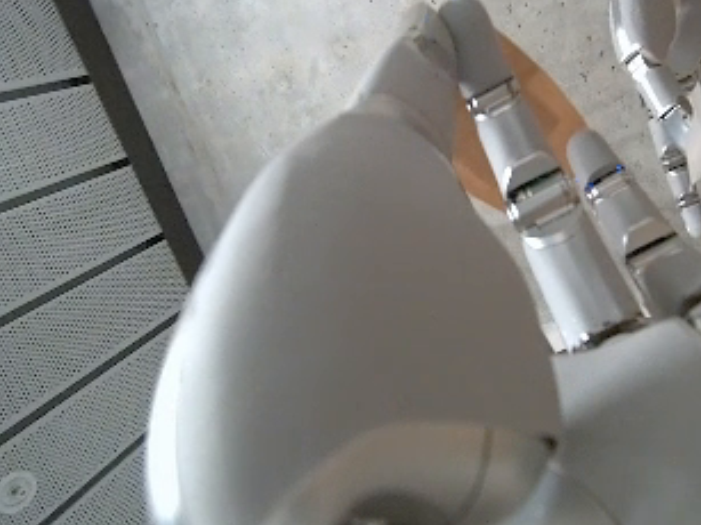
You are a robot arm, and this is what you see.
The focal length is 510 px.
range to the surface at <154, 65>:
1.33 m
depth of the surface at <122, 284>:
1.40 m
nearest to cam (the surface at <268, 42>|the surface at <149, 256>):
The surface at <268, 42>
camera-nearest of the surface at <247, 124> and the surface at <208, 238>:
The surface at <247, 124>
